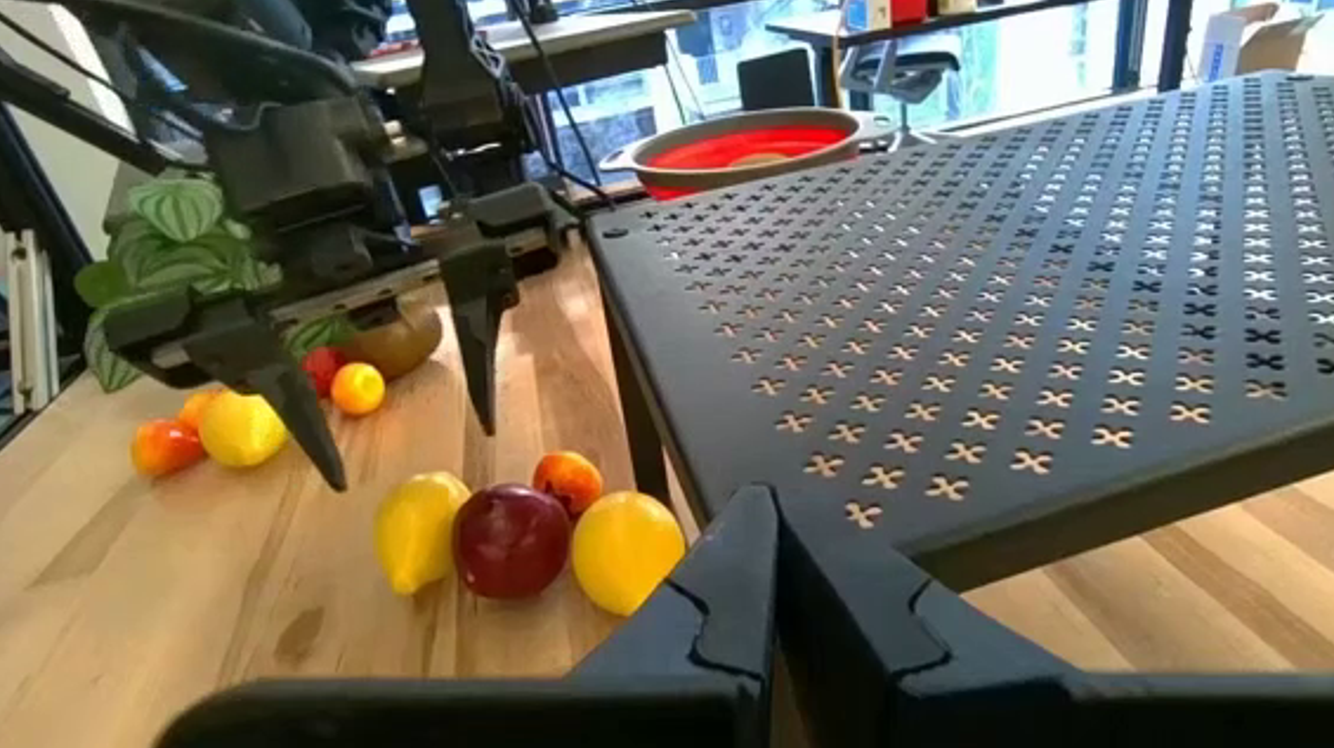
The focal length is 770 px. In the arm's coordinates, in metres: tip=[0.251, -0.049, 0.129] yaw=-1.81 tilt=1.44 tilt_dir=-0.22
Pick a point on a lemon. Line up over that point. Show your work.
Lemon: pixel (414, 522)
Spot straight below the gripper: (797, 592)
Error right in the image ≈ -0.156 m
Error up in the image ≈ 0.167 m
Image right, in the arm's axes = (cos(yaw), sin(yaw)) = (cos(-1.81), sin(-1.81)) = (-0.237, -0.972)
Image up, in the arm's axes = (-sin(yaw), cos(yaw)) = (0.972, -0.237)
Move = error right * image right + error up * image up = -0.156 * (-0.237, -0.972) + 0.167 * (0.972, -0.237) = (0.199, 0.112) m
Goal = tip + move = (0.251, -0.049) + (0.199, 0.112) = (0.450, 0.063) m
Length of the move = sqrt(0.199^2 + 0.112^2) = 0.228 m
Lined up before the move (within 0.02 m)? 0.228 >= 0.02, so no
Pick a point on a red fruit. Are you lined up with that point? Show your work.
Red fruit: pixel (513, 520)
Spot straight below the gripper: (797, 592)
Error right in the image ≈ -0.108 m
Error up in the image ≈ 0.154 m
Image right, in the arm's axes = (cos(yaw), sin(yaw)) = (cos(-1.81), sin(-1.81)) = (-0.237, -0.972)
Image up, in the arm's axes = (-sin(yaw), cos(yaw)) = (0.972, -0.237)
Move = error right * image right + error up * image up = -0.108 * (-0.237, -0.972) + 0.154 * (0.972, -0.237) = (0.175, 0.068) m
Goal = tip + move = (0.251, -0.049) + (0.175, 0.068) = (0.426, 0.019) m
Length of the move = sqrt(0.175^2 + 0.068^2) = 0.188 m
Lined up (within 0.02 m)? 0.188 >= 0.02, so no
